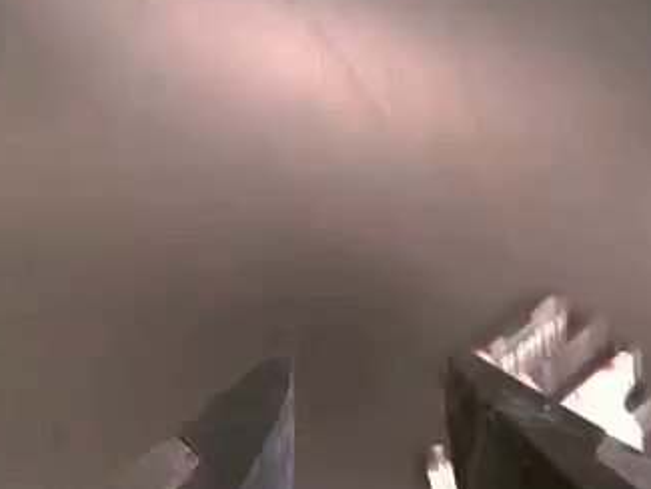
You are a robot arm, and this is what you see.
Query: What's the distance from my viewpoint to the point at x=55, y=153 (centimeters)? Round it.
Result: 25 centimeters
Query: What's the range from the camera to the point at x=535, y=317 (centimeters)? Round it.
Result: 25 centimeters
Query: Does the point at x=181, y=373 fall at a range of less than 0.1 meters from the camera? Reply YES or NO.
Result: NO
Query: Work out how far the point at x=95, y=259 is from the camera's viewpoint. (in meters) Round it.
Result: 0.25 meters
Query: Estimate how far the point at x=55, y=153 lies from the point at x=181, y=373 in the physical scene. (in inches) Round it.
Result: 4 inches
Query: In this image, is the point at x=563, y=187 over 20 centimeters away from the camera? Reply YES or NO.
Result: YES
